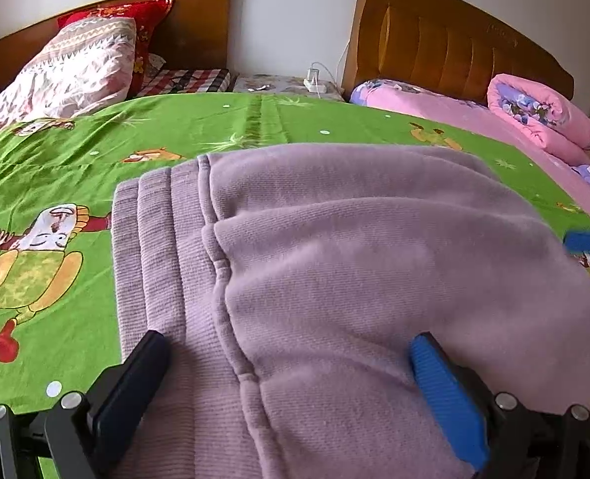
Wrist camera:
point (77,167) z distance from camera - 0.254 meters
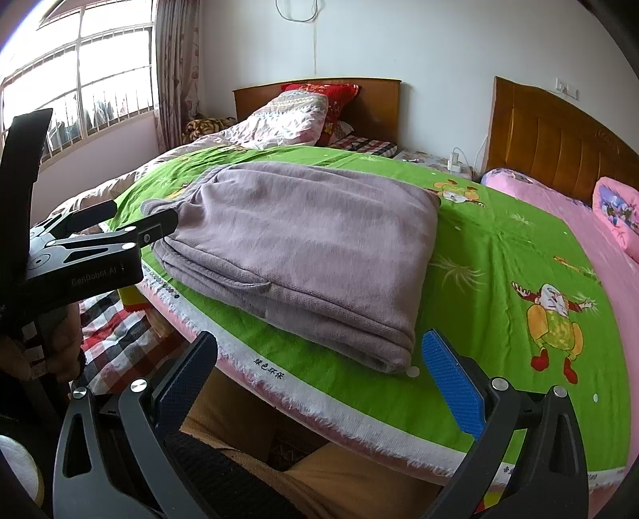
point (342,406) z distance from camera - 0.142 meters
